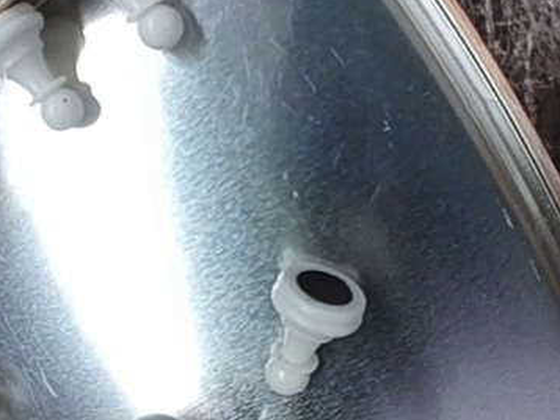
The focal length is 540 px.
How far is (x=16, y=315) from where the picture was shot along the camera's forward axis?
10.4 centimetres

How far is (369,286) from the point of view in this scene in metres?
0.097

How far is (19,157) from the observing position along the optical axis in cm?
9.8

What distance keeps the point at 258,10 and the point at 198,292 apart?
0.173ft

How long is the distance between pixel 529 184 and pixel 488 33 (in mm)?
28

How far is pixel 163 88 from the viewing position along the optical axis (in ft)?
0.307

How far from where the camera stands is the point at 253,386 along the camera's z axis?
0.102 metres

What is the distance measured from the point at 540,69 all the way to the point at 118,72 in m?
0.077

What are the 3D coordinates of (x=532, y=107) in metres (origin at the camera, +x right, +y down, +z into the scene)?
(0.046, -0.019, 0.090)

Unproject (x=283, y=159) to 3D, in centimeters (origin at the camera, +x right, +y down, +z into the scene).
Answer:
(0.1, -0.9, 9.4)

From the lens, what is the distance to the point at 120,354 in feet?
0.340

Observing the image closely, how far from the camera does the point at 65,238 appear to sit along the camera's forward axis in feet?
0.328

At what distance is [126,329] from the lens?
0.336ft

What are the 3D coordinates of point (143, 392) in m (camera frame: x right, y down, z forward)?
(-0.028, 0.038, 0.105)

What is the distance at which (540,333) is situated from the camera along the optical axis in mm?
96

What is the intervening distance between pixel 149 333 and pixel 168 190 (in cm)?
2.9

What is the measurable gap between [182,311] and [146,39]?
5.1 centimetres

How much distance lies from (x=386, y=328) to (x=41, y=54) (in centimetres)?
8.2
